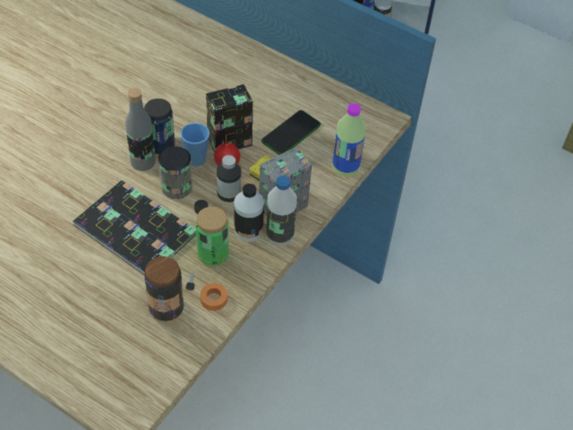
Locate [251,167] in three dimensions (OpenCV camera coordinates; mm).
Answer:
(-85, -112, 2158)

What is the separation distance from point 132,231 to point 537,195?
1682 mm

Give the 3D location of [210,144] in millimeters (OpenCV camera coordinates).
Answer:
(-187, -174, 2228)

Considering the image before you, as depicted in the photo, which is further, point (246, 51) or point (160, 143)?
point (246, 51)

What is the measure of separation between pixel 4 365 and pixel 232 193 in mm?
629

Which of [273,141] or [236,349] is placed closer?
[273,141]

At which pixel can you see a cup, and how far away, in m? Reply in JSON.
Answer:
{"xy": [195, 141], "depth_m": 2.188}

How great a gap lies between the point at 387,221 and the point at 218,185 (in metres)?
0.742

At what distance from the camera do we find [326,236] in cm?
291.0

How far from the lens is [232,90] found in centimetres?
213.2

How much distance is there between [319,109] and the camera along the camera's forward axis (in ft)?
7.626

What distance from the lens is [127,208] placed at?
2078 millimetres

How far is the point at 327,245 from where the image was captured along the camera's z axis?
2941 mm

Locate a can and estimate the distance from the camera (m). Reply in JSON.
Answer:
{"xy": [175, 172], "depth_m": 2.041}

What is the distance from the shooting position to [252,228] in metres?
2.016

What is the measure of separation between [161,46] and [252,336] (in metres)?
0.922

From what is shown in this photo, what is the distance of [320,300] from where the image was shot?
112.82 inches

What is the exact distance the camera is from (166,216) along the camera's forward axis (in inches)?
81.44

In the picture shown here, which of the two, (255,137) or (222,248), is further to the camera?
(255,137)
